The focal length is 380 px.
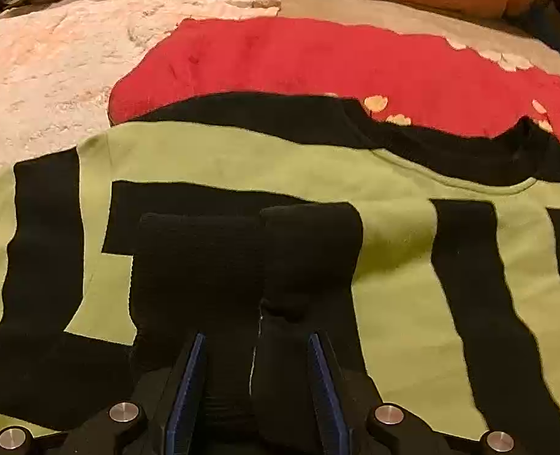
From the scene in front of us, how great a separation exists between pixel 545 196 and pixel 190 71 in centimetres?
25.8

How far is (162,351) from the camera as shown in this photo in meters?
0.120

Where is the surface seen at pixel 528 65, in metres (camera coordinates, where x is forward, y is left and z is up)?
(0.344, -0.294, 0.194)

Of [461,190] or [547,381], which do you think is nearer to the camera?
[547,381]

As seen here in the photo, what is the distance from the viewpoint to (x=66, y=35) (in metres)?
0.413

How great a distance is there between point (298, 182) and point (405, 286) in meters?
0.075

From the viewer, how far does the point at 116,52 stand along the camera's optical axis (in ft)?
1.127

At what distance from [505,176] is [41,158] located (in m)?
0.287

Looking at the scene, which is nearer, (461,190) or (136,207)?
(136,207)

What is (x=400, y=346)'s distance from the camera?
134 millimetres

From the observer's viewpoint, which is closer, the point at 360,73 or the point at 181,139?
the point at 181,139

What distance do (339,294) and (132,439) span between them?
0.098 metres

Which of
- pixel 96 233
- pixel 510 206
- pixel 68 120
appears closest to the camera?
pixel 96 233

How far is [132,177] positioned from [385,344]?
0.143m

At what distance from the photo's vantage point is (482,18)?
577mm

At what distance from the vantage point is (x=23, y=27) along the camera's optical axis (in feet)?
1.576

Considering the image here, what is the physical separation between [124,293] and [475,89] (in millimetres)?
317

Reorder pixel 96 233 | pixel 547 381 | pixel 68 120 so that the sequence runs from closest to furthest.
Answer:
pixel 547 381 → pixel 96 233 → pixel 68 120

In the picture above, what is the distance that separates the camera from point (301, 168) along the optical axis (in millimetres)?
198

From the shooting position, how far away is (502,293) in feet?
0.500

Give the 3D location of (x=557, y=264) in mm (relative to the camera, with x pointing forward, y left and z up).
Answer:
(165, -153, -17)

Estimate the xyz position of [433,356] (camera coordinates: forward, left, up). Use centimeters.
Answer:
(13.1, -6.0, -4.9)

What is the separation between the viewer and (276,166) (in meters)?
0.196
